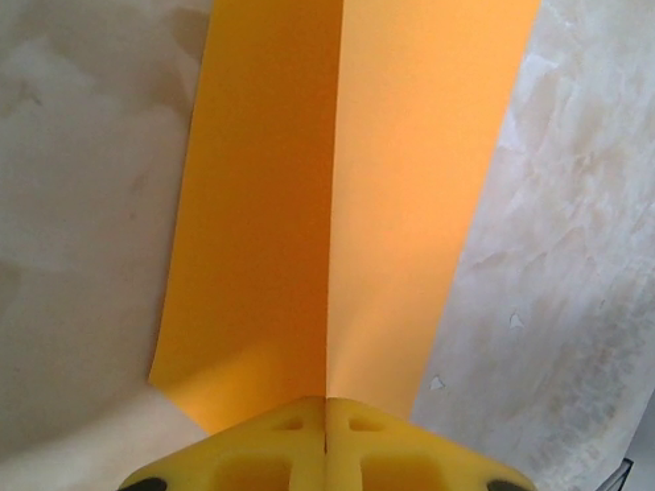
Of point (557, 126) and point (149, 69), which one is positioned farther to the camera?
point (557, 126)

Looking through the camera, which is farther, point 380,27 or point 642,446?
point 642,446

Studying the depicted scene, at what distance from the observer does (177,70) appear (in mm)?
81

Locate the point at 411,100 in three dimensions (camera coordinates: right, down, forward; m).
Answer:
(0.019, -0.033, 0.119)

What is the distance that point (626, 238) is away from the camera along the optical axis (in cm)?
28.4

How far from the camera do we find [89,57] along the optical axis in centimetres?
7.1

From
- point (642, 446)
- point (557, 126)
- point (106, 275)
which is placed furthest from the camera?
point (642, 446)

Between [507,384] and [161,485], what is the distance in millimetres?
202

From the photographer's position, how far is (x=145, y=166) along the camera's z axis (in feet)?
0.27

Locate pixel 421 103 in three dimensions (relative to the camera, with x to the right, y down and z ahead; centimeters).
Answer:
(2.2, -3.3, 12.2)

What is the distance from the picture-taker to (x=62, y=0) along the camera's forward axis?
6.7 cm

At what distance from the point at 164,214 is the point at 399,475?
0.182 feet

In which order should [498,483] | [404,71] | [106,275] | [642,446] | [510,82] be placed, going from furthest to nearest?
[642,446], [510,82], [404,71], [106,275], [498,483]

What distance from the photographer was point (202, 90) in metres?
0.08

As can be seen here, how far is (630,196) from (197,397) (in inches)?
9.82

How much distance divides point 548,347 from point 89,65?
24.5cm

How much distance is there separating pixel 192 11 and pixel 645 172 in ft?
0.86

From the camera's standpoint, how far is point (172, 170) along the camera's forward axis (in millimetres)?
86

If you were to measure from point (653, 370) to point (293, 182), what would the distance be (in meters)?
0.54

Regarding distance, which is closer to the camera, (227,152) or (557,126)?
(227,152)

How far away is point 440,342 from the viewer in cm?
17.5

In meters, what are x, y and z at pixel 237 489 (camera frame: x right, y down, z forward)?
(-0.013, 0.034, 0.073)

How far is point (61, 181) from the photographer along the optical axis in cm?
7.4
